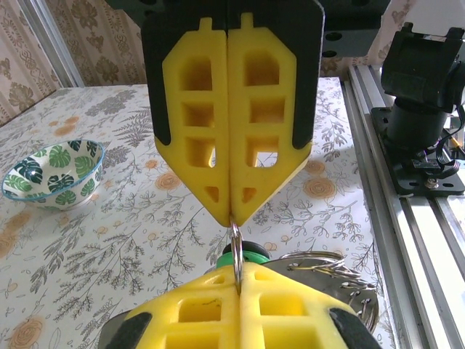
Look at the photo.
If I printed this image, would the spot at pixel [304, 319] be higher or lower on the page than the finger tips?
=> lower
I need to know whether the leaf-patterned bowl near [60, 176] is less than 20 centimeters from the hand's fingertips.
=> no
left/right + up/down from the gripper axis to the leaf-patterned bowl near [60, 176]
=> left 25.5 centimeters; down 10.7 centimeters
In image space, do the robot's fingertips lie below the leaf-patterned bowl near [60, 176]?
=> yes
